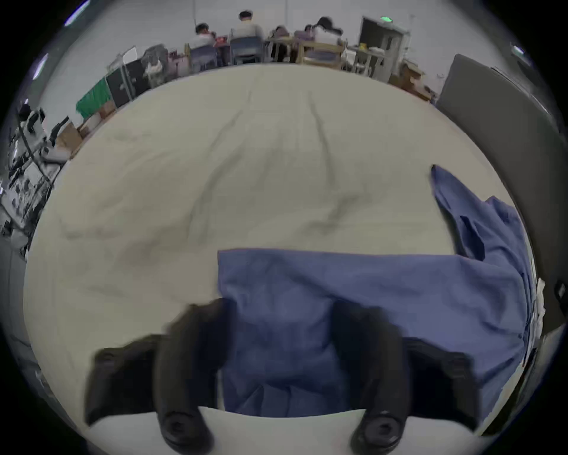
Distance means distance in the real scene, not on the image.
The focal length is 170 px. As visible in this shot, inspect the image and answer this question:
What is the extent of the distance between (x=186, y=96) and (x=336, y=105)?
402mm

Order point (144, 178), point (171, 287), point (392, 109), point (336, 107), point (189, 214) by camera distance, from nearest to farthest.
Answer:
point (171, 287), point (189, 214), point (144, 178), point (336, 107), point (392, 109)

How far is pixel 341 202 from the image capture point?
5.66 inches

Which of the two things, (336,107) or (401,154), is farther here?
(336,107)

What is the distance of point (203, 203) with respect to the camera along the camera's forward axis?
5.52 inches

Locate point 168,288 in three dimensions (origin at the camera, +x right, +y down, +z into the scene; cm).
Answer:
(-8.7, 4.6, 10.3)

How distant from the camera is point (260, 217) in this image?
0.134 m

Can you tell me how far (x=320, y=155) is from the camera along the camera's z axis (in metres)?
0.175

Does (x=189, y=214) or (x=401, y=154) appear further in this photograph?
(x=401, y=154)

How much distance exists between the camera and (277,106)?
24.3cm

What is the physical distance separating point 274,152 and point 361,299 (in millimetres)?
163

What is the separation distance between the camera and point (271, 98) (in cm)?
26.7

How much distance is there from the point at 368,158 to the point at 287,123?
123 millimetres

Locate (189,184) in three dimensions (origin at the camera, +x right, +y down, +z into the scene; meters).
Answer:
(-0.096, -0.045, 0.151)

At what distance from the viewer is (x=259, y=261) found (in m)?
0.120

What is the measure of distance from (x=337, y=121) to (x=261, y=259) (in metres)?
0.239

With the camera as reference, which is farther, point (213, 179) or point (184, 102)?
point (184, 102)

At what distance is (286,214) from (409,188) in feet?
0.500

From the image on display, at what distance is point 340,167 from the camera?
0.547 ft

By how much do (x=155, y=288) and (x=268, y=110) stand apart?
0.942 feet

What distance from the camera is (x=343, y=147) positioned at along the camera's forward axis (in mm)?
187

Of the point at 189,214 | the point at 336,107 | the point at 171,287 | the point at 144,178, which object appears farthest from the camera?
the point at 336,107

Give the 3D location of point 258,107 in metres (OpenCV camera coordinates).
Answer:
(-0.045, -0.208, 0.240)
